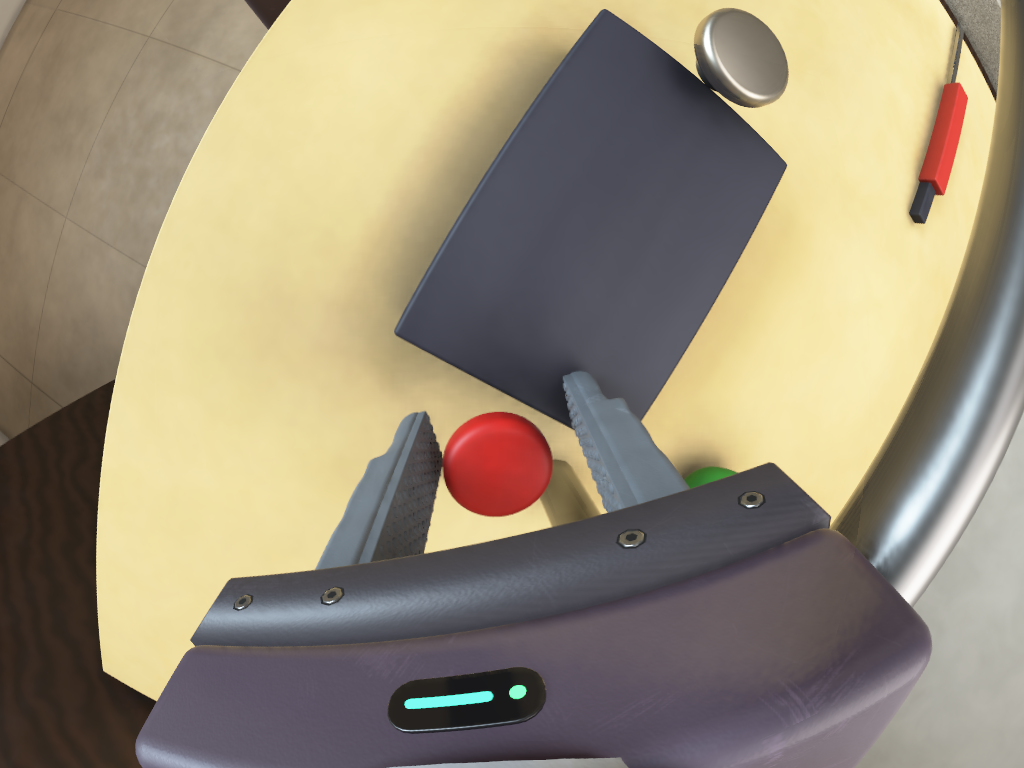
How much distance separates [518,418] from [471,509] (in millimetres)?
38

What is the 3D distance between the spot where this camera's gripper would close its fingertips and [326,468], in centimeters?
10.9

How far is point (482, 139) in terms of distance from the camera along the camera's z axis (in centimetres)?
19.3

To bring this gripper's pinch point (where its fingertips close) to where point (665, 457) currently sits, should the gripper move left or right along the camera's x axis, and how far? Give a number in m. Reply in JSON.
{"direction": "right", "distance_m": 0.041}

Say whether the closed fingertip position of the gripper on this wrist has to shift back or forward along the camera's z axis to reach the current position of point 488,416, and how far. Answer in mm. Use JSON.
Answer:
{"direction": "back", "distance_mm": 28}

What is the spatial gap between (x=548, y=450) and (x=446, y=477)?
0.04 meters

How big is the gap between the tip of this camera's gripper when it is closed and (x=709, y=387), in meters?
0.14

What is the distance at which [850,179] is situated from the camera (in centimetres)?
22.7

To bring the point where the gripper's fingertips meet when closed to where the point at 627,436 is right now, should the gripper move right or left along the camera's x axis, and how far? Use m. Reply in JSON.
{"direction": "right", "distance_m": 0.035}

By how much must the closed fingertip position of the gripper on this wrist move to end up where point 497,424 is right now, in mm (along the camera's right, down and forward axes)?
(0, -1, -32)

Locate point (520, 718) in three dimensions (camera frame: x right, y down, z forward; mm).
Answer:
(1, 36, 39)

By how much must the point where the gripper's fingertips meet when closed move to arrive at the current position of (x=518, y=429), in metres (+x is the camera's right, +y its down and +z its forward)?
(0.007, 0.001, -0.031)

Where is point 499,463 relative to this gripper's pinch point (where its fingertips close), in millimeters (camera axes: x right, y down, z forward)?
(0, 13, -29)

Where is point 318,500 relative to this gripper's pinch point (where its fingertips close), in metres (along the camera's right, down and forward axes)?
(-0.104, 0.051, 0.048)

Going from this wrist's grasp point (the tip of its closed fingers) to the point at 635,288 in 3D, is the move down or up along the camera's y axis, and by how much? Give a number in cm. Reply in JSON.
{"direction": "up", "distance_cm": 5.3}

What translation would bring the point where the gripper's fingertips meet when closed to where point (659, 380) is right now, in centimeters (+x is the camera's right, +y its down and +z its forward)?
(6.8, -1.6, 0.3)

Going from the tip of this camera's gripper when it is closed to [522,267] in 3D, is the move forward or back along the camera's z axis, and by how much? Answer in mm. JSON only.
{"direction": "back", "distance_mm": 20}

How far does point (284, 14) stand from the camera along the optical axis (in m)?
0.15

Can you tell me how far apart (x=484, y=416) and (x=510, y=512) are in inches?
1.48

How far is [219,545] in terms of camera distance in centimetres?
23.1
